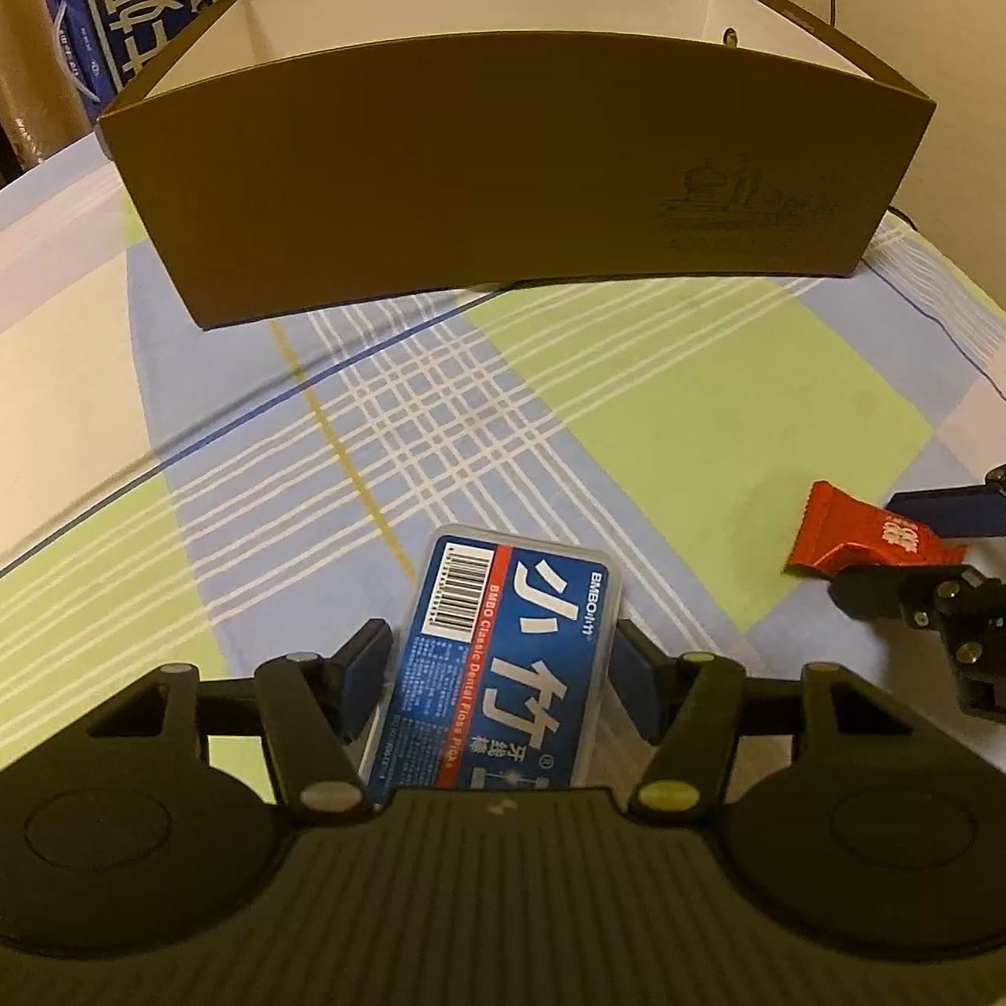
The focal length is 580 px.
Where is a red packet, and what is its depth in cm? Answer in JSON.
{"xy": [857, 535], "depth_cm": 16.2}
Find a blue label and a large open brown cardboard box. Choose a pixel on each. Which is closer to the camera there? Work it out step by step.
Blue label: at (508, 643), depth ≈ 13.8 cm
Large open brown cardboard box: at (516, 179), depth ≈ 19.6 cm
Depths: 13.8 < 19.6
Answer: blue label
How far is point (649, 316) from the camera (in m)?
0.241
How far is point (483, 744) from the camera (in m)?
0.127
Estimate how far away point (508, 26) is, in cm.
31.4
